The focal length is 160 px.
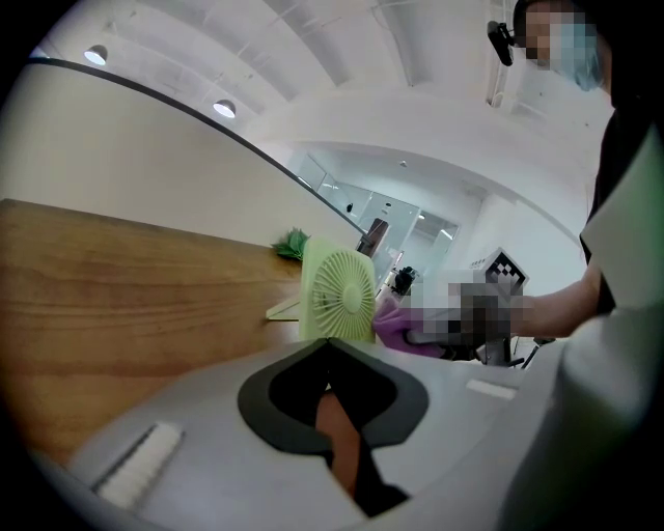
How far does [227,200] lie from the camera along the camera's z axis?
35.4 cm

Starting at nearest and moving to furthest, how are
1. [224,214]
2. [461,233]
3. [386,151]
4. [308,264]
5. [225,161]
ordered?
1. [308,264]
2. [225,161]
3. [224,214]
4. [386,151]
5. [461,233]

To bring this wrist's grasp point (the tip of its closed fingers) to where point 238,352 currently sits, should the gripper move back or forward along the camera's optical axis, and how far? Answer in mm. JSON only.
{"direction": "forward", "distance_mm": 26}

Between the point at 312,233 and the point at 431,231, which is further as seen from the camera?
the point at 431,231

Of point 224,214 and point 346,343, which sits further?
point 224,214

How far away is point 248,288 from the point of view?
0.253 m

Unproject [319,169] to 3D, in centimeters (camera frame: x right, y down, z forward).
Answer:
(-24.4, -246.7, 375.4)

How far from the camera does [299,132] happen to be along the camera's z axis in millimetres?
2451

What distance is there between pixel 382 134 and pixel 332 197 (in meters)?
2.685

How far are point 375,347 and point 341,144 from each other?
8.806ft

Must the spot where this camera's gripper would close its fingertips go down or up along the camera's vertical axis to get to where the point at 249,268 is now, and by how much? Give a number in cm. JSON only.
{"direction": "up", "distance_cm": 4.2}

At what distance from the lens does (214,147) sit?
0.261m

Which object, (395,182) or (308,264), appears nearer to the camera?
(308,264)

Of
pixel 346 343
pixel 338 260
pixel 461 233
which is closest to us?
pixel 346 343

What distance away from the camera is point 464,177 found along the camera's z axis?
4.240ft

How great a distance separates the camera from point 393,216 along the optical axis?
347.2 cm

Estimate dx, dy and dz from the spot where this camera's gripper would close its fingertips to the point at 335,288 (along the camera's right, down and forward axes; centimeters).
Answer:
(0.0, -2.6, 5.6)

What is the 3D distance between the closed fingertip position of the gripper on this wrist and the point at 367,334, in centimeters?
10.1

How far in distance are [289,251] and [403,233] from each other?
344.6 centimetres

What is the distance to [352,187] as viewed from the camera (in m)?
3.974

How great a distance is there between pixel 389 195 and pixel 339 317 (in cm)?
390.3

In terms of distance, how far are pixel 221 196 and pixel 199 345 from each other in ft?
1.197

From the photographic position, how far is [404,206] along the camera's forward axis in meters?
3.329

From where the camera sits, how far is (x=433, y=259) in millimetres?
3049

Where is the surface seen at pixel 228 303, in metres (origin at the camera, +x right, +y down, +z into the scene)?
(-0.139, 0.057, 0.194)

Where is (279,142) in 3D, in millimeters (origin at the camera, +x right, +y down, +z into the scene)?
(-1049, -2605, 2803)

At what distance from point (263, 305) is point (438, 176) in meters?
3.915
